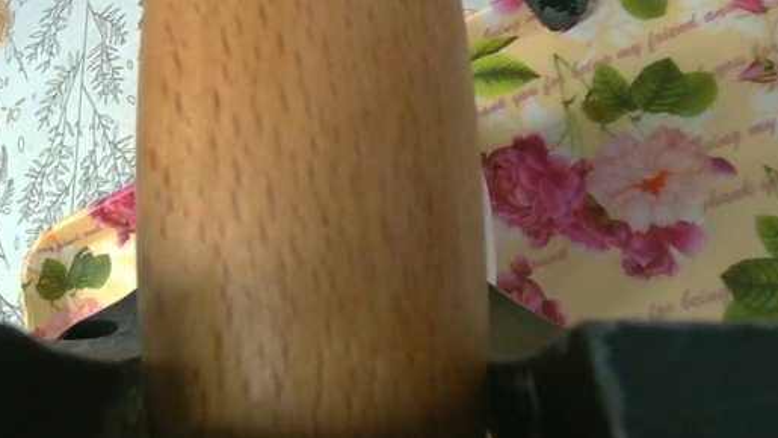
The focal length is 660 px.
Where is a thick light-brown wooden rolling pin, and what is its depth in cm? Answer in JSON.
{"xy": [314, 281], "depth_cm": 5.3}
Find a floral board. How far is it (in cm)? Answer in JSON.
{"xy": [719, 186], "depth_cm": 18.5}
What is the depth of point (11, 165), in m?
0.31
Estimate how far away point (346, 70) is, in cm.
5.8
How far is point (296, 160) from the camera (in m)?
0.06
